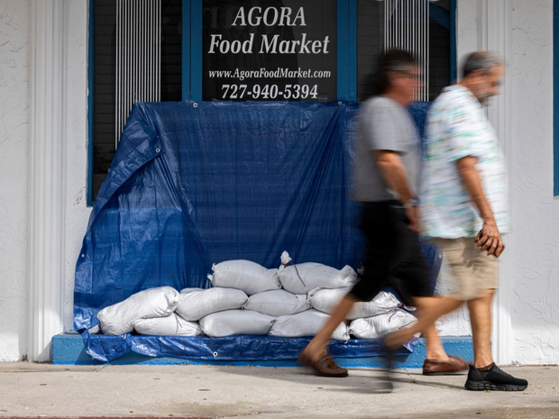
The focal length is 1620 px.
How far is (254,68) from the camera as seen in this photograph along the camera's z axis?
12453 mm

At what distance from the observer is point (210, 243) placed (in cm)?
1216

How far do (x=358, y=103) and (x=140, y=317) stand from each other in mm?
2376

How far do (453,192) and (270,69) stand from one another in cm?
360

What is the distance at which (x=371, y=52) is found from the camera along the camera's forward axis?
12.4 meters

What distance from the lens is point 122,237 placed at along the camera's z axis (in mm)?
12057

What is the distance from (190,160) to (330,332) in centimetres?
297

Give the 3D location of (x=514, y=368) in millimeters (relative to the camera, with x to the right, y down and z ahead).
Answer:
(1697, 1147, 11685)

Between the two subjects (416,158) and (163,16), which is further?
(163,16)

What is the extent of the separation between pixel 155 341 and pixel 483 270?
10.3 feet

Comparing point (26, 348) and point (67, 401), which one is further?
point (26, 348)

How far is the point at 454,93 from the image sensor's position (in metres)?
9.23

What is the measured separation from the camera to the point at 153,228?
12.1 m

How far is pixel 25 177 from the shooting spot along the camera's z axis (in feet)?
39.3

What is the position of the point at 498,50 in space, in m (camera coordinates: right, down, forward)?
(1.59, -1.16, 11.79)

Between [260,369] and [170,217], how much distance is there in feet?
5.18

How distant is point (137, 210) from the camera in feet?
39.7

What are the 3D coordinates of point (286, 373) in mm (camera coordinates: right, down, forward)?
(46, 1114, 10976)

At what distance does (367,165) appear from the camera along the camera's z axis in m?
9.28

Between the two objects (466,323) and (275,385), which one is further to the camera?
(466,323)

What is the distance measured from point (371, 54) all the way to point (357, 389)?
137 inches
